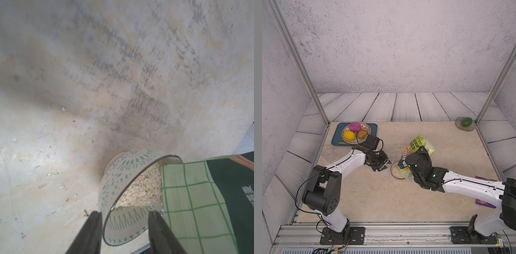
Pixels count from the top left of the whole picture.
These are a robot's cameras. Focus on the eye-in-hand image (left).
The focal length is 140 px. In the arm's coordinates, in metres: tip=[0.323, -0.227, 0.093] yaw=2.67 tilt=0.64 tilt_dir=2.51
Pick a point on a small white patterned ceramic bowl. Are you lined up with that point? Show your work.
Small white patterned ceramic bowl: pixel (110, 182)
Going straight down, the gripper lands at: (76, 151)
Offset right in the image ≈ 0.014 m
Offset up in the image ≈ -0.015 m
Image right, in the arm's axes = (cos(yaw), sin(yaw)) = (cos(2.67), sin(2.67)) = (-0.891, 0.454)
Image up, in the arm's axes = (-sin(yaw), cos(yaw)) = (-0.454, -0.891)
Move = offset right * image right + offset up * image up = 0.014 * (-0.891, 0.454) + (-0.015) * (-0.454, -0.891) = (-0.006, 0.020) m
Target = tip + move = (0.323, -0.227) + (-0.006, 0.020) = (0.317, -0.207) m
Length of the move = sqrt((-0.006)^2 + 0.020^2) = 0.021 m
Lined up (within 0.02 m)? 0.021 >= 0.02, so no
